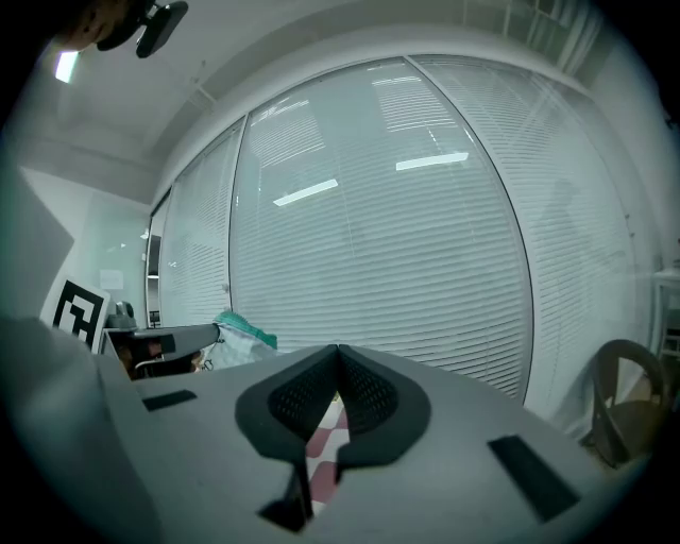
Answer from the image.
(1) depth from camera for the pouch @ (242, 341)
(1) 169 mm
(2) 357 mm
Solution: 1
(2) Estimate the distance from the camera to the spot at (436, 338).
(1) 1031 mm
(2) 639 mm
(3) 245 mm
(4) 396 mm
Solution: 4
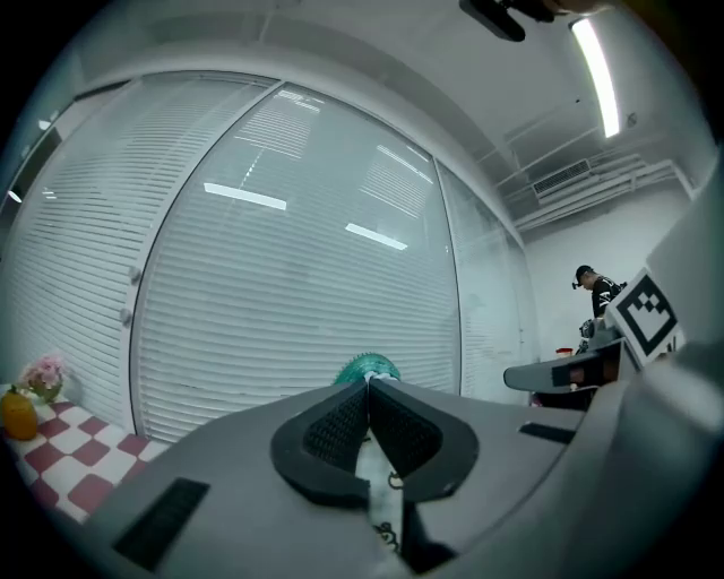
(3) depth from camera for the spot at (498, 198)
(1) 4648 mm
(2) 1734 mm
(3) 1059 mm
(4) 2839 mm
Solution: 2
(4) Estimate the distance from the camera to the spot at (352, 156).
(1) 864 mm
(2) 616 mm
Solution: 2
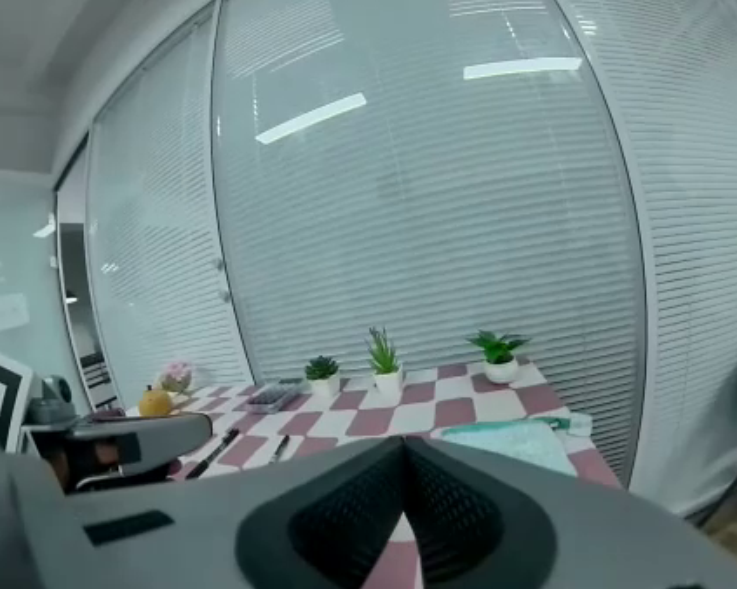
(5) depth from camera for the spot at (166, 323)
(1) 884 mm
(2) 3190 mm
(3) 465 mm
(4) 1679 mm
Solution: 1
(6) Estimate the distance from the camera to the pouch @ (506, 438).
(1) 247 mm
(2) 408 mm
Solution: 1
